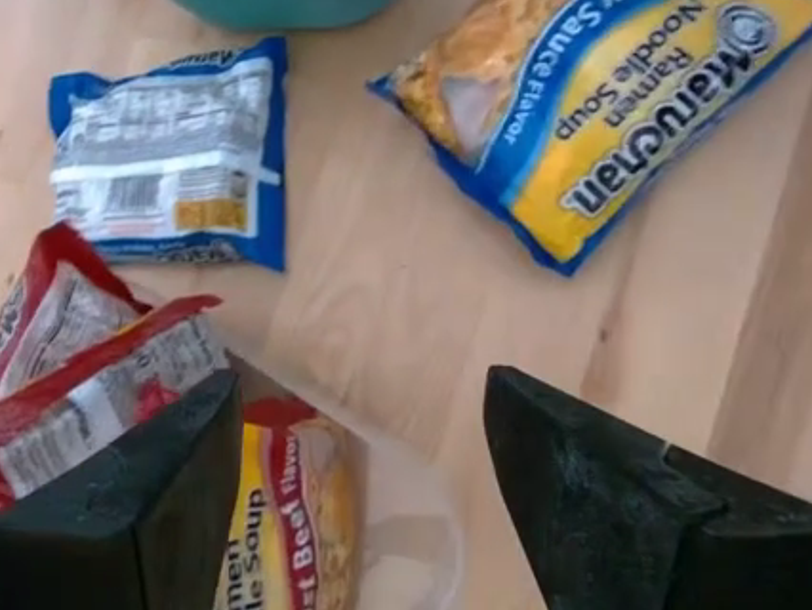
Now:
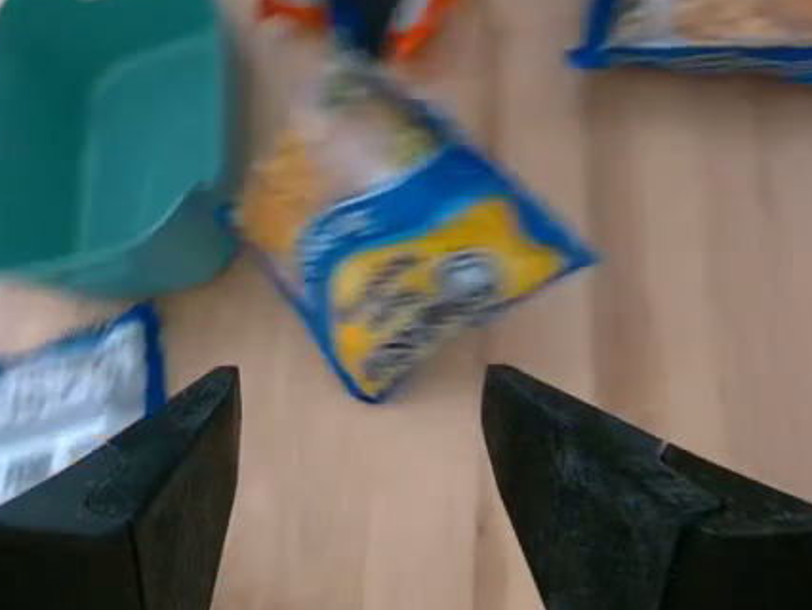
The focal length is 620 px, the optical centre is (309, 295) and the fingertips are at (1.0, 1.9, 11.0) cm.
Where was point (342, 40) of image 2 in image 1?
out of view
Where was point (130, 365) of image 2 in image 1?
[255, 100]
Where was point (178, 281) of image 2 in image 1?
[324, 15]
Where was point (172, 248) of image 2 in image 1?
out of view
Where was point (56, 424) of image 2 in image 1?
[168, 147]
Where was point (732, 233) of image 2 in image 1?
out of view
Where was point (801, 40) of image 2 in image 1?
out of view
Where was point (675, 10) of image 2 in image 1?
out of view
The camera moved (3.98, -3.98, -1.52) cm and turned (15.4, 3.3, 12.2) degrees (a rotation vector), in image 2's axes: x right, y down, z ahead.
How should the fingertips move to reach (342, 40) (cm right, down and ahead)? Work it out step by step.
Match in image 1: out of view, so can't triangulate
Estimated depth ≈ 21.4 cm
Right of the camera = (x - centre x) · depth / focal length = (342 - 309) · 21.4 / 620 = 1.1 cm
Down from the camera = (y - centre y) · depth / focal length = (40 - 295) · 21.4 / 620 = -8.8 cm
From the fingertips = (right, down, depth) - fingertips = (1.1, -8.8, 21.4) - (1.0, 1.9, 11.0) = (0.1, -10.7, 10.4) cm
If I closed now, would that point be between the fingertips? no
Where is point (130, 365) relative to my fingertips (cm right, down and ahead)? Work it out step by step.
Match in image 1: (255, 100)
Lens distortion: small
Corrected for the turn = (255, 100) rotated by (-15.4, -3.3, -12.2) degrees = (201, 289)
Shift in y = 289 - 365 = -76 px
Pixels from centre = 289 - 295 = -6 px
Depth = (focal length · move down - pixels from centre · move ahead) / shift = (620 · (-3.98) - (-6) · (-1.52)) / (-76) = (-2467.6 - 9.12) / (-76) = -2476.72 / (-76) = 32.6 cm
Right of the camera = (x - centre x) · depth / focal length = (130 - 309) · 32.6 / 620 = -9.4 cm
Down from the camera = (y - centre y) · depth / focal length = (365 - 295) · 32.6 / 620 = 3.7 cm
From the fingertips = (right, down, depth) - fingertips = (-9.4, 3.7, 32.6) - (1.0, 1.9, 11.0) = (-10.4, 1.8, 21.6) cm
If I closed now, would that point be between the fingertips? no
